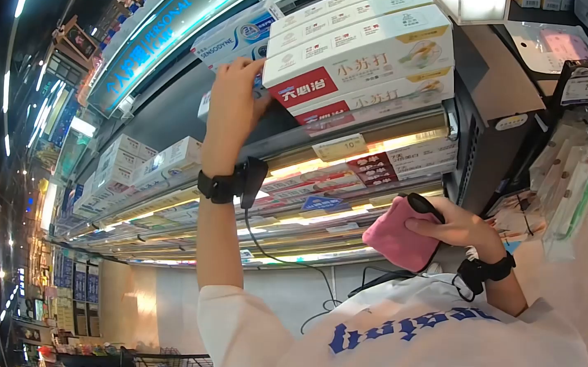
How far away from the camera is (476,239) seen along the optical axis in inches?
11.15

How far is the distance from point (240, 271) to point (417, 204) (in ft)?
0.901

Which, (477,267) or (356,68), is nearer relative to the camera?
(356,68)

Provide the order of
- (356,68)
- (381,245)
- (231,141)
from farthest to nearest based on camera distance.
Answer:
(381,245) → (231,141) → (356,68)

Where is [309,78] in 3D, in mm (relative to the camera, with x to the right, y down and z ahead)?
(14, -103, 234)

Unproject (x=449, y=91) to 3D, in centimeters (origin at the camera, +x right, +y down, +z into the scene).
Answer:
(17.3, -10.7, 23.3)

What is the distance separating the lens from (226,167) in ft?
0.967

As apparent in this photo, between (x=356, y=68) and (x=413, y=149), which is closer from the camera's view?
(x=356, y=68)

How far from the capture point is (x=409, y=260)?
347mm

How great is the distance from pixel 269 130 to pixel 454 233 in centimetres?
30.4

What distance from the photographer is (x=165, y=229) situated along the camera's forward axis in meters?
0.846

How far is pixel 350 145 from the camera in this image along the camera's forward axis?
31.4cm

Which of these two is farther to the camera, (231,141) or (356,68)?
(231,141)

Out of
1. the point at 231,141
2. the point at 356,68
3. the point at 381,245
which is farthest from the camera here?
the point at 381,245

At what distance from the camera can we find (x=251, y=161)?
1.091 feet

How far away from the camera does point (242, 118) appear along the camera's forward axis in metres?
0.296

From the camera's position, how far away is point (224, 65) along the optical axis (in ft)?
1.097

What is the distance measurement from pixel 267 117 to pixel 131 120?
0.727 m

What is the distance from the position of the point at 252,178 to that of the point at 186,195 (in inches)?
8.24

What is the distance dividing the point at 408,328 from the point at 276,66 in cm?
35.3

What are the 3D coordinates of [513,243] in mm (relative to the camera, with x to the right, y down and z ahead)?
(671, 187, 541)

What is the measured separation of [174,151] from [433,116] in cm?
39.4

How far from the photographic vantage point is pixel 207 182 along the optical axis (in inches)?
11.56
